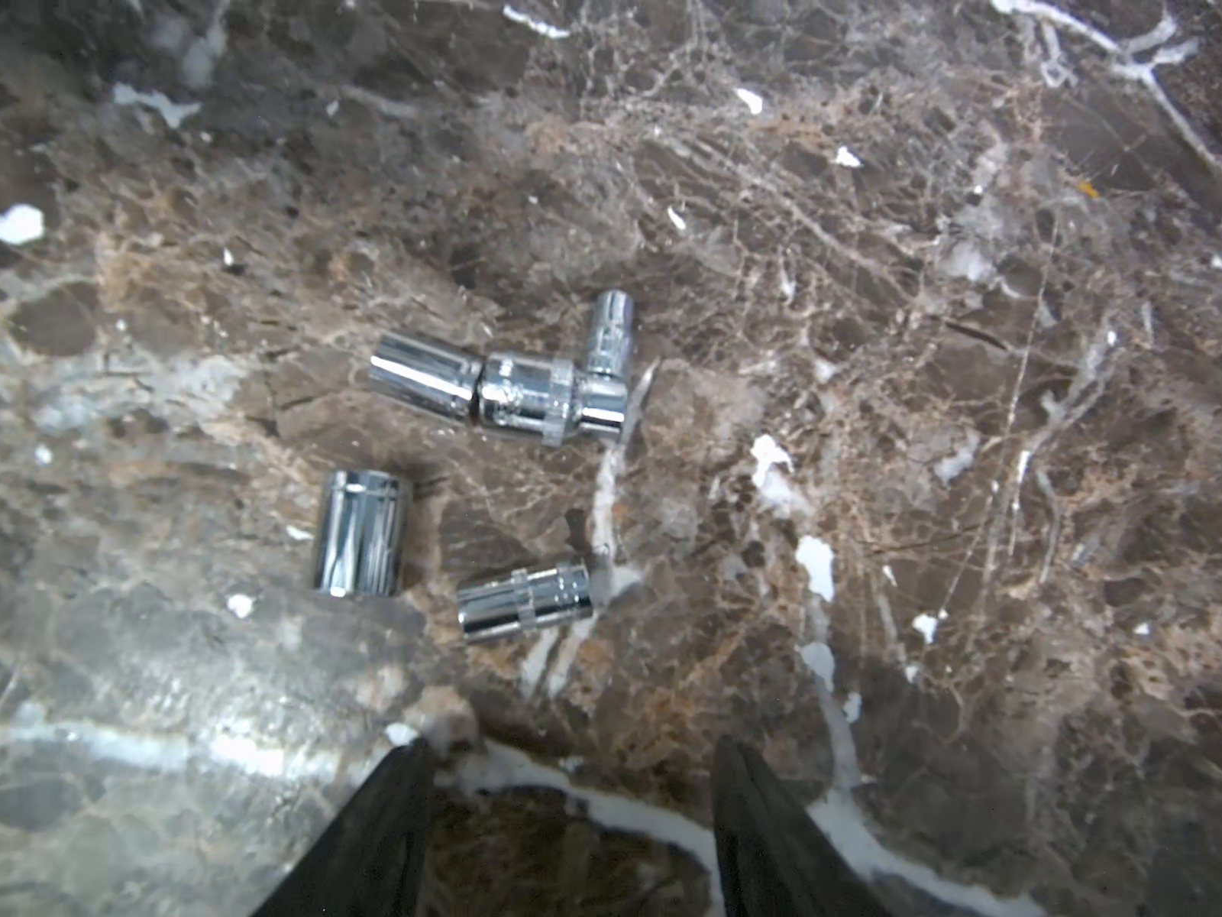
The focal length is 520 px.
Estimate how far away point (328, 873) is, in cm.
6.4
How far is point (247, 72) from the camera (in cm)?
11.9
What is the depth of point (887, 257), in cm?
13.1
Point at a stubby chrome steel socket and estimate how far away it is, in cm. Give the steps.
Pixel: (528, 600)
Edge pixels: (458, 617), (591, 584)
Size in the image = sqrt((591 - 458)^2 + (617 - 584)^2) = 137 px
True size: about 2.7 cm
Distance from the camera = focal length * true size / size in the image = 520 * 2.7 / 137 = 10.2 cm
